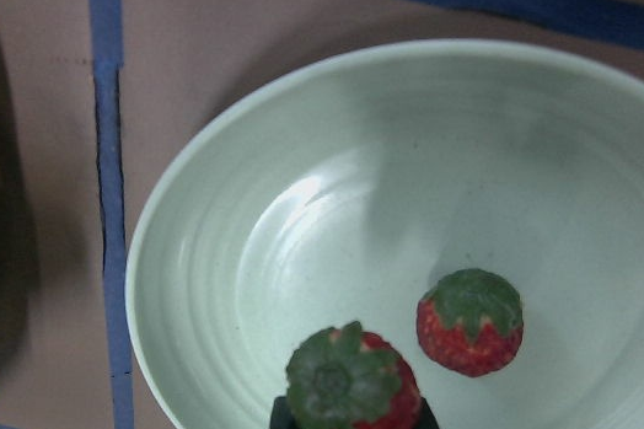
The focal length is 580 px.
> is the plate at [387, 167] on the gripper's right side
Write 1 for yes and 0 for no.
1
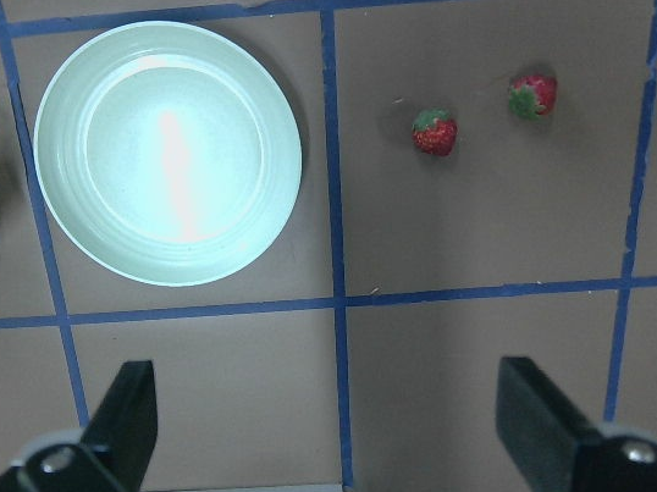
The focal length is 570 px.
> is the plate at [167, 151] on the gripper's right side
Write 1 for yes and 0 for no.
0
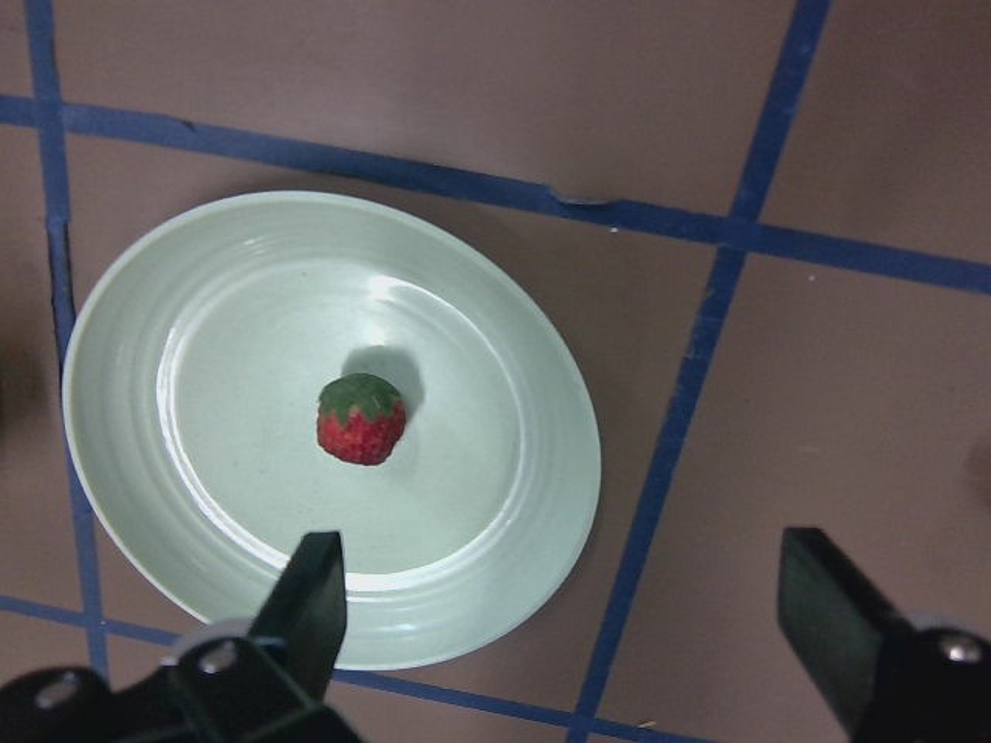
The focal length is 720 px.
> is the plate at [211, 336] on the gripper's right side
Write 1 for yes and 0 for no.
0
